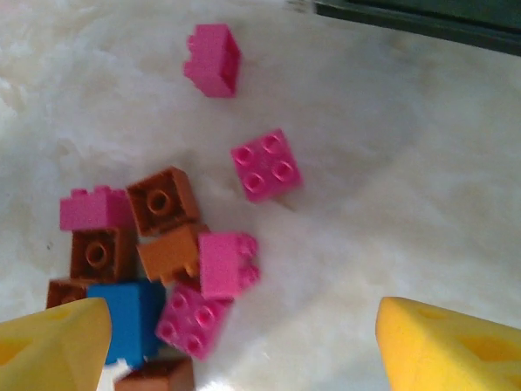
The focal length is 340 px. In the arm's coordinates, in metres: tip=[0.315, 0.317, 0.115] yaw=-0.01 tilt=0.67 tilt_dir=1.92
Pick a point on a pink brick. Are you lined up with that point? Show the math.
Pink brick: pixel (225, 264)
Spot straight below the gripper: (292, 278)
Offset right in the image ≈ -0.029 m
Offset up in the image ≈ 0.009 m
Image right, in the arm's axes = (cos(yaw), sin(yaw)) = (cos(-0.01), sin(-0.01)) = (1.000, -0.010)
Image up, in the arm's axes = (-sin(yaw), cos(yaw)) = (0.010, 1.000)
Move = offset right × image right + offset up × image up = -0.029 × (1.000, -0.010) + 0.009 × (0.010, 1.000) = (-0.029, 0.009) m
Goal = tip + move = (0.315, 0.317) + (-0.029, 0.009) = (0.286, 0.326) m
Length of the move = √((-0.029)² + 0.009²) = 0.030 m
Lined up (within 0.02 m)? 0.030 ≥ 0.02, so no
